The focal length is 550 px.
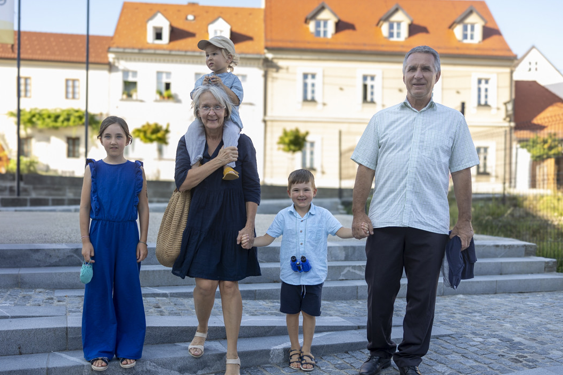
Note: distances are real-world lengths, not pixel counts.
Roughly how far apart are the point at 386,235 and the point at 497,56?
29.5 metres

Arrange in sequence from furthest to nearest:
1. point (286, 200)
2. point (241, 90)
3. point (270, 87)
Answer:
1. point (270, 87)
2. point (286, 200)
3. point (241, 90)

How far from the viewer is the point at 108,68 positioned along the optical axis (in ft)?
95.5

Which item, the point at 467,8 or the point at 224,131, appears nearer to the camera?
the point at 224,131

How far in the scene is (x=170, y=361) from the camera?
375cm

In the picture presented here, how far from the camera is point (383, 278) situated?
3.71m

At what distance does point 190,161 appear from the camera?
12.2 feet

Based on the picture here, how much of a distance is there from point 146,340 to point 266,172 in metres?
25.1

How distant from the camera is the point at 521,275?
7.26 meters

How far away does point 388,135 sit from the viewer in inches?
148

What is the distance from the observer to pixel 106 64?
2911cm

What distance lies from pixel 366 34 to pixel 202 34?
9178 mm

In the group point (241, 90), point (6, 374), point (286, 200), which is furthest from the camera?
point (286, 200)

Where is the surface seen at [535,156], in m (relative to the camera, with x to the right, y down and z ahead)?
(7.12, -0.88, 15.19)

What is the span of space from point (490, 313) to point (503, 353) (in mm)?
1509

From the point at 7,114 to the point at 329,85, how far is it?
1763 cm

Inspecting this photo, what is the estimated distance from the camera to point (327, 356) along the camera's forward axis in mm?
4246

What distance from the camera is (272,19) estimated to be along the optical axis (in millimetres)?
30777

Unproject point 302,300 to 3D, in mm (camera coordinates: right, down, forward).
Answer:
(153, 815, 3921)

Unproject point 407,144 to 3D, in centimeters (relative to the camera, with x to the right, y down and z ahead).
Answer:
(85, -29, 368)

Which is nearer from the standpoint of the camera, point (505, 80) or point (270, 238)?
point (270, 238)

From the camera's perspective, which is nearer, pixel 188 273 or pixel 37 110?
pixel 188 273

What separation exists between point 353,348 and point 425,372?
69 cm
